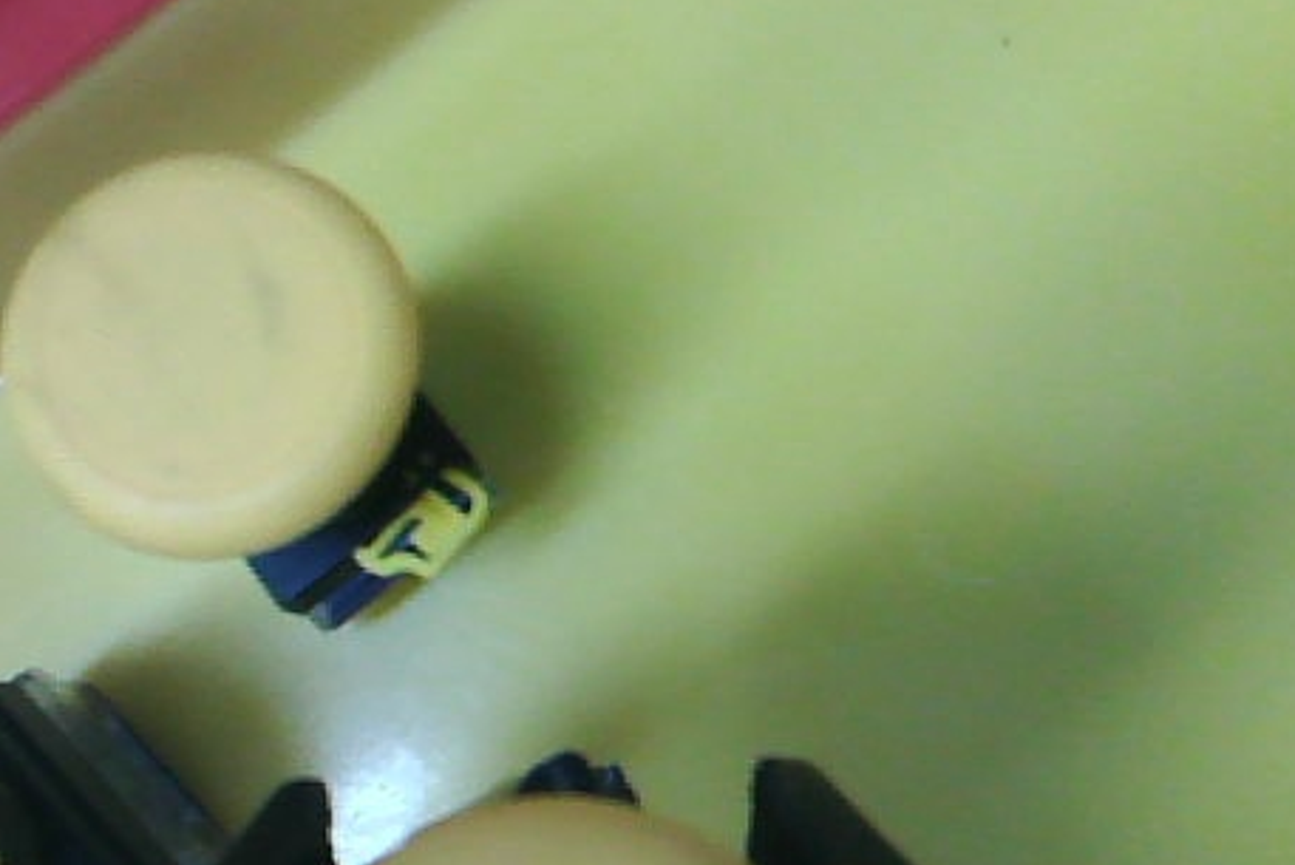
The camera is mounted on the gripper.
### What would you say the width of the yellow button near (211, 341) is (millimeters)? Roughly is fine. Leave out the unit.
37

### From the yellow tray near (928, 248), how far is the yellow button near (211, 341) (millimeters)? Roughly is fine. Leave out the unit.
115

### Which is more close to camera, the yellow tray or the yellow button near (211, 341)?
yellow button

